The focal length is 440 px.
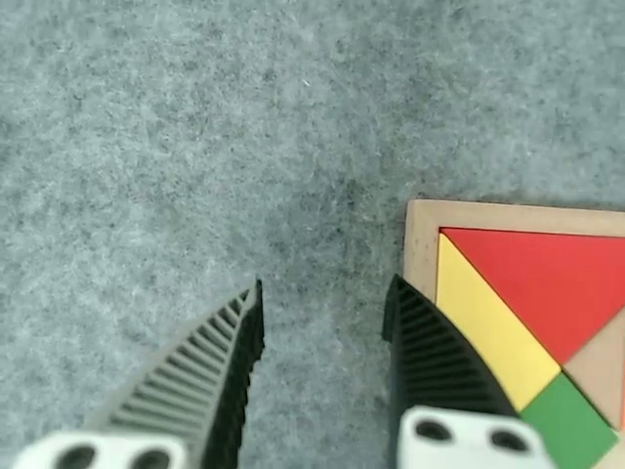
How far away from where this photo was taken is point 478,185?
15.8 cm

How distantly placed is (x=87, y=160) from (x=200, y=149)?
0.039 m

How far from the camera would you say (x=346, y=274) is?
0.506ft

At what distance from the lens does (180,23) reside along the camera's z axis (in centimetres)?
15.4

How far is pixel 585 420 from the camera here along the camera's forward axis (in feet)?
0.513

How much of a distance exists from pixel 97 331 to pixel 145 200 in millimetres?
47

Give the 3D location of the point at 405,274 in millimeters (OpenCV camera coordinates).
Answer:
(34, 14, 155)

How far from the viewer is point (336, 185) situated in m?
0.155

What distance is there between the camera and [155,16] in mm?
154

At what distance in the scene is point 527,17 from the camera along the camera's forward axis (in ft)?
0.522

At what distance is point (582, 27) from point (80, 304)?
0.664 feet

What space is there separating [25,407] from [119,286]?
5.1 cm

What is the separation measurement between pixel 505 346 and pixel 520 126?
3.08 inches

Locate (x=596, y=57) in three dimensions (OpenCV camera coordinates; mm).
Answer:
(104, -65, 160)

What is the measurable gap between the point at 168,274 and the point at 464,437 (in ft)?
0.361

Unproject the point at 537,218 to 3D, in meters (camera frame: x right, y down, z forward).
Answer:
(0.081, -0.006, 0.158)

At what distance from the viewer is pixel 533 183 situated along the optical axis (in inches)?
6.25

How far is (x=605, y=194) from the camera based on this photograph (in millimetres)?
160
